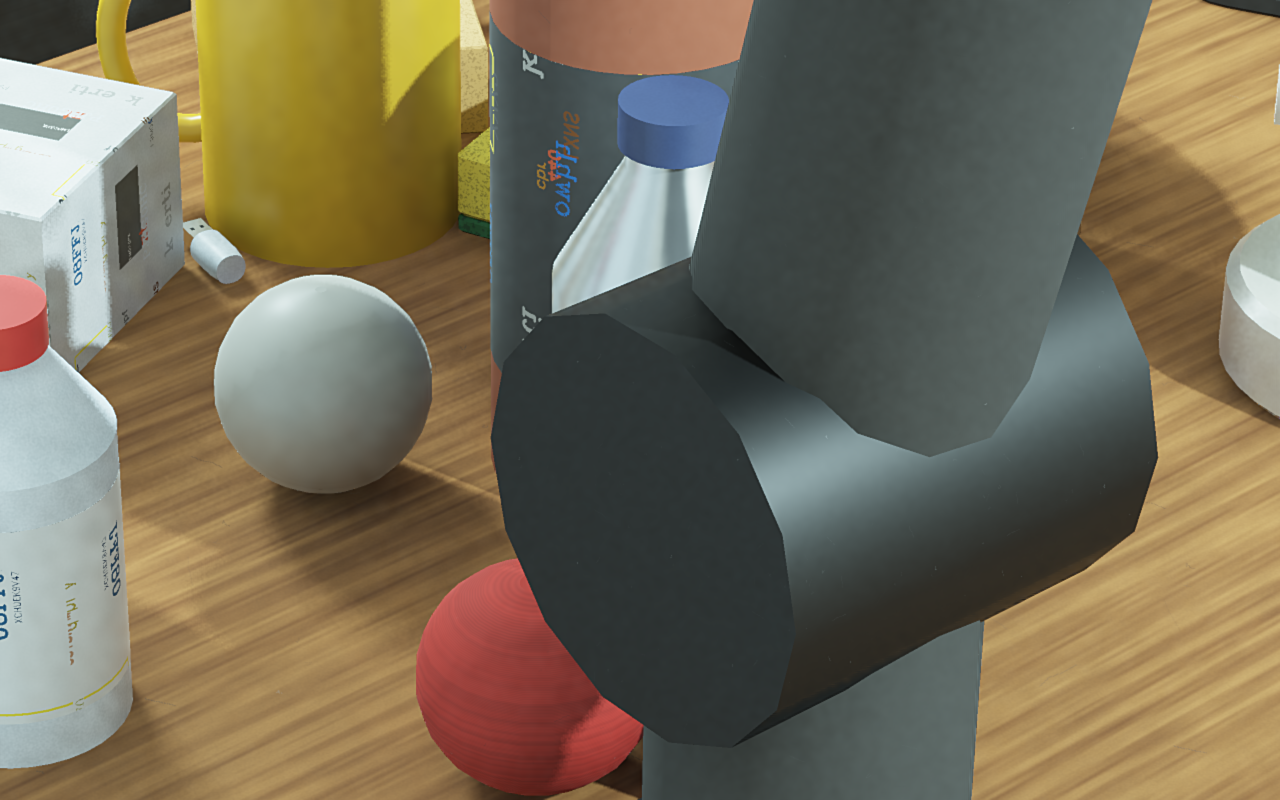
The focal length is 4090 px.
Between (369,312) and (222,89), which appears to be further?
(222,89)

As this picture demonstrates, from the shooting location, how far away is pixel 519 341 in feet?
4.027

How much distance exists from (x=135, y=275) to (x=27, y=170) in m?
0.063

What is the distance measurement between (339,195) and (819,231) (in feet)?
1.704

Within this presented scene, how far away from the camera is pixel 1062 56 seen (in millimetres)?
831

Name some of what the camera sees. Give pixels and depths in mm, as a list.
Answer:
- plug (213, 251): 1364 mm

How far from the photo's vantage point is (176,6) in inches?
75.55

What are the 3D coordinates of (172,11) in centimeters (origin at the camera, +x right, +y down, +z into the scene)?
(-21.9, -18.2, 191.8)

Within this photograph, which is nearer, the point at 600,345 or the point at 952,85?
the point at 952,85

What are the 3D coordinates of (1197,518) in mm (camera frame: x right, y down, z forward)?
(171, 36, 1254)

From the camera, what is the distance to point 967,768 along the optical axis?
982 mm

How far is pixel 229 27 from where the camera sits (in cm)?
134.5

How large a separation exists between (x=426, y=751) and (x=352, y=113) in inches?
11.14

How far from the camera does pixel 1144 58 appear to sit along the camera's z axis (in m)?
1.523

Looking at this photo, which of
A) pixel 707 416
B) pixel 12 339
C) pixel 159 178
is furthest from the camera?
pixel 159 178

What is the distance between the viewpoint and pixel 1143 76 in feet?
4.954

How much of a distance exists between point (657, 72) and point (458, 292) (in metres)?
0.221

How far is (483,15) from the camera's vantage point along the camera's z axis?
1545 mm
